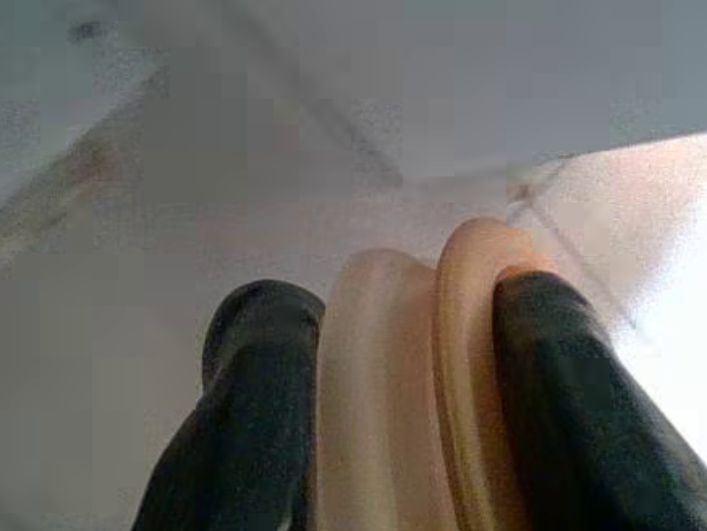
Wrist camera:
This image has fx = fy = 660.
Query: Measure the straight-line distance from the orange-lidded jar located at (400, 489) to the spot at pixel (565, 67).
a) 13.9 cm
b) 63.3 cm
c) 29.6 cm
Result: c
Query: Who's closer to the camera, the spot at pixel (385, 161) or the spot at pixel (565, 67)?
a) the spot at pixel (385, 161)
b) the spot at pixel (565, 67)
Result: b
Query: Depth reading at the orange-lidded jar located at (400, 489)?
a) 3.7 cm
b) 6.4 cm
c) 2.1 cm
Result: b
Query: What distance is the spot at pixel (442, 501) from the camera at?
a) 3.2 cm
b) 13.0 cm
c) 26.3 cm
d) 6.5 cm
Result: d
